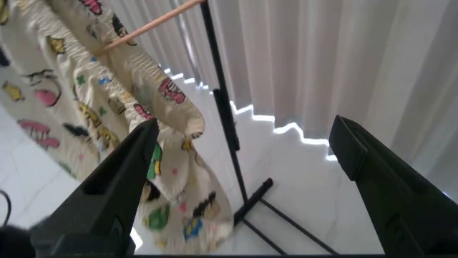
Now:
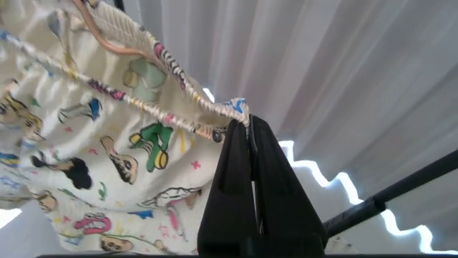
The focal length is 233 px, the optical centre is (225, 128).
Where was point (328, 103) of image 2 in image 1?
[451, 122]
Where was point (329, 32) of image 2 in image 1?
[437, 41]
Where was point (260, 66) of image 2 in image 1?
[353, 92]
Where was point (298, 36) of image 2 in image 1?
[395, 53]
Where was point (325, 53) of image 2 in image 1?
[436, 65]
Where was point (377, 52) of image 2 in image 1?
out of view
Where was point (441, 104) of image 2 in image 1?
out of view
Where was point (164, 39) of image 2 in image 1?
[251, 82]
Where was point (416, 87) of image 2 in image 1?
out of view
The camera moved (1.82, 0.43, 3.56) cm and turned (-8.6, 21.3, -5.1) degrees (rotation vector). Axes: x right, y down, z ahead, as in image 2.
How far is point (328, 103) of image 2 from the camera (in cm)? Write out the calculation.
In image 1: (451, 122)
Lens distortion: too large to triangulate
Depth ≈ 114.7 cm
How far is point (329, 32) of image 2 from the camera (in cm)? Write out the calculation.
In image 1: (437, 41)
Lens distortion: too large to triangulate
Depth ≈ 94.5 cm
